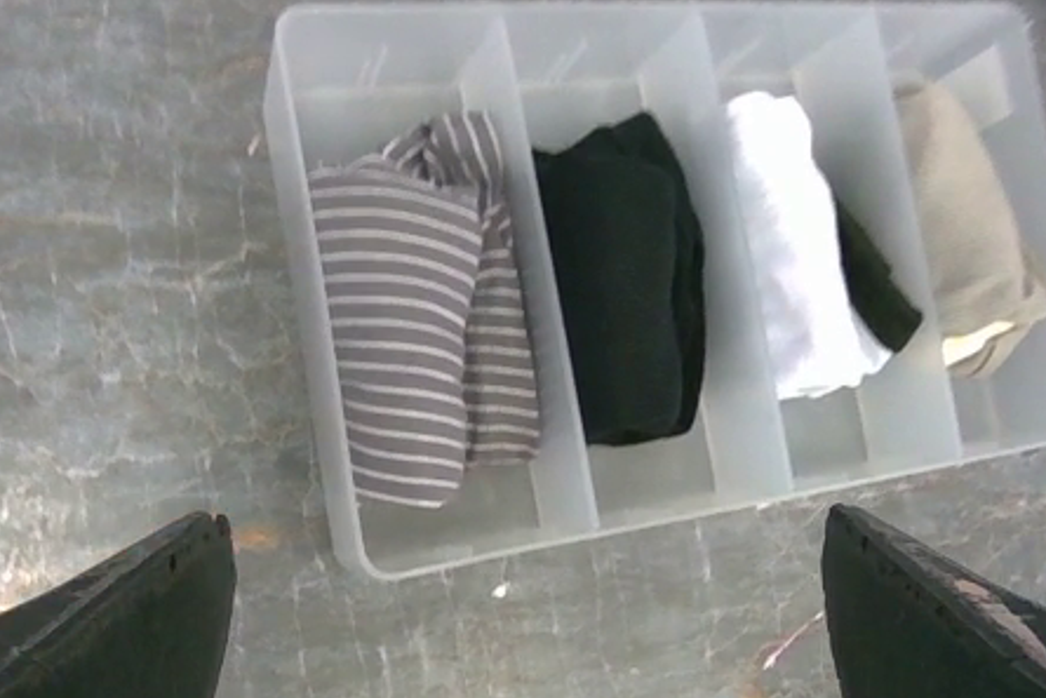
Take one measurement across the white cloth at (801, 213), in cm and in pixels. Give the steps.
Physical span ≈ 10.1 cm
Edges: (778, 96), (836, 389)
Span in the image = √((836 - 778)² + (389 - 96)²) = 299 px
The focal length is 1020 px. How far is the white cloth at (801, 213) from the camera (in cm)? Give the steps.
Distance from the camera = focal length × physical span / span in the image = 1020 × 10.1 / 299 = 34.5 cm
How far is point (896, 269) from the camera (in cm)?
37.6
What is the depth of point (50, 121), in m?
0.325
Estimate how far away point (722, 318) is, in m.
0.357
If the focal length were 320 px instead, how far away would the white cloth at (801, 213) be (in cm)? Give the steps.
Distance from the camera = focal length × physical span / span in the image = 320 × 10.1 / 299 = 10.8 cm
